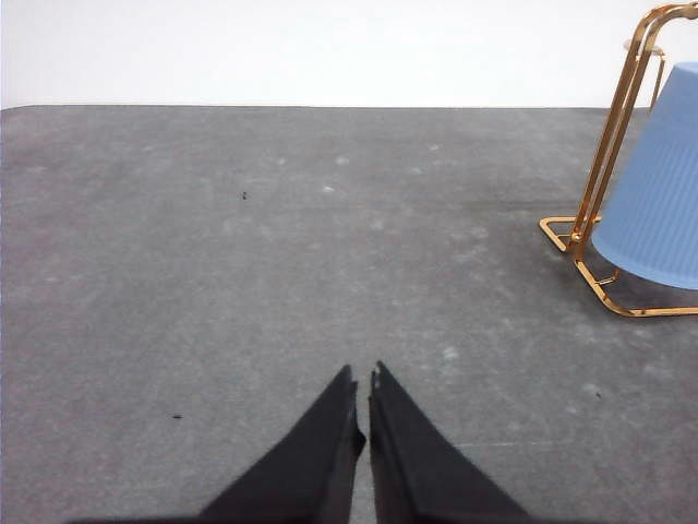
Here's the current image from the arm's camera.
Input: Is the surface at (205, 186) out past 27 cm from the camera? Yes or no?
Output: yes
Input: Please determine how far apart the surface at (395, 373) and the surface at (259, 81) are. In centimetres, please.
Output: around 52.8 cm
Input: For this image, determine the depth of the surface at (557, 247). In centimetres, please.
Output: around 39.3 cm
